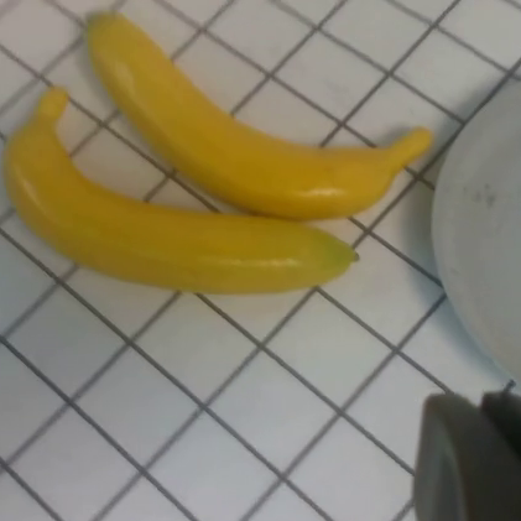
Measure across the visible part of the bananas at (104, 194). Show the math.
Physical span ≈ 14.8 cm
Opposite edges: (6, 142), (283, 291)
Apparent span = √((283 - 6)² + (291 - 142)²) = 315 px
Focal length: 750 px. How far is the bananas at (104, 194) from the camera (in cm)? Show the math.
Distance from the camera = focal length · physical span / apparent span = 750 · 14.8 / 315 = 35.2 cm
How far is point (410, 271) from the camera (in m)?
0.361
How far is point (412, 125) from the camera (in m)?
0.386
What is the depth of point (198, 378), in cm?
34.8
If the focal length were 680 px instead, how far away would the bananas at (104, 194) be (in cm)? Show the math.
Distance from the camera = focal length · physical span / apparent span = 680 · 14.8 / 315 = 31.9 cm
